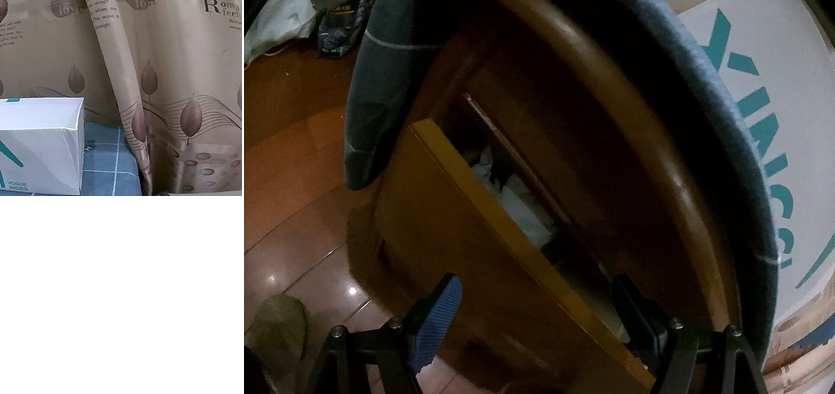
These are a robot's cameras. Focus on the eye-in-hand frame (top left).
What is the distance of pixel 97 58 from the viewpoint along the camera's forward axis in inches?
20.88

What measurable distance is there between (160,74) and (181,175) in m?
0.278

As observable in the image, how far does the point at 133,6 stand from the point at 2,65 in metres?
0.455

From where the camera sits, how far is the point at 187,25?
1.381 feet

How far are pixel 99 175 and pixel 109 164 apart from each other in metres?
0.043

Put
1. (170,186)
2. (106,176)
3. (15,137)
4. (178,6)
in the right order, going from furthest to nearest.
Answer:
(170,186) > (178,6) > (106,176) > (15,137)

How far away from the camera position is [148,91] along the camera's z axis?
530 mm

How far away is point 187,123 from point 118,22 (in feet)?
0.922

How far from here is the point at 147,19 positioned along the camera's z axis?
1.562ft

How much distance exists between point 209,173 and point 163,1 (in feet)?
1.494

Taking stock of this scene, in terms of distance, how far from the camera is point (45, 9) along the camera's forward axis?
1.584 ft

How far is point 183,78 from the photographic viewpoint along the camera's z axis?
447mm

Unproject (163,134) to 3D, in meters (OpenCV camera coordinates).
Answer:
(0.124, 0.101, 0.538)

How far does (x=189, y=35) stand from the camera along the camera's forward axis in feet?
1.391

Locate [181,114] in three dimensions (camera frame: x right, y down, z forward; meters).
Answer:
(0.150, 0.034, 0.458)

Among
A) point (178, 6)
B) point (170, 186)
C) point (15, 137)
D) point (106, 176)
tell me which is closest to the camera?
point (15, 137)

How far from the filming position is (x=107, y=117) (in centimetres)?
60.7

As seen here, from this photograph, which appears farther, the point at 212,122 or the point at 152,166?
the point at 152,166

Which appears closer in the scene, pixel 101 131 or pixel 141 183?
pixel 141 183

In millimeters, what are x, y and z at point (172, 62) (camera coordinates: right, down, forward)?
(129, -91, 460)

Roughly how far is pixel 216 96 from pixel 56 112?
40.0cm

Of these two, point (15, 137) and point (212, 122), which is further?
point (212, 122)

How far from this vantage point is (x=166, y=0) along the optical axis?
42.4 centimetres
